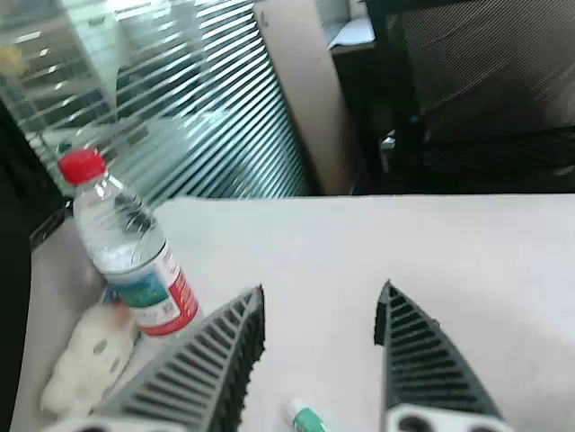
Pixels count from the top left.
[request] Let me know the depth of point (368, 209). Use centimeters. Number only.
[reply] 52.5
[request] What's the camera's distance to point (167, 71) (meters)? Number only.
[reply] 0.849
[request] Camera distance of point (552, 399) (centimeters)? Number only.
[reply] 28.8
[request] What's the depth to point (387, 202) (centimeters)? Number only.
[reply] 52.4
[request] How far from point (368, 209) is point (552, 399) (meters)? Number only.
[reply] 0.287
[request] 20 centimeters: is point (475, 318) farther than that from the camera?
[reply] yep
